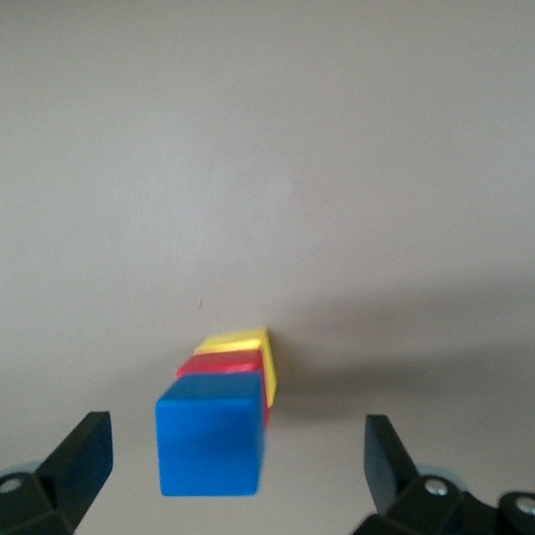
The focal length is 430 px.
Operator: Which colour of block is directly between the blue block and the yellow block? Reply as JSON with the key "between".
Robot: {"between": "red"}
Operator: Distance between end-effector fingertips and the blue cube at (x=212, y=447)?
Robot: It's 5.1 cm.
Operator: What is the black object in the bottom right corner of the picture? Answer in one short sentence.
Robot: It is one of the gripper's fingers.
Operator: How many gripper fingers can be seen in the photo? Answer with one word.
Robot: Two
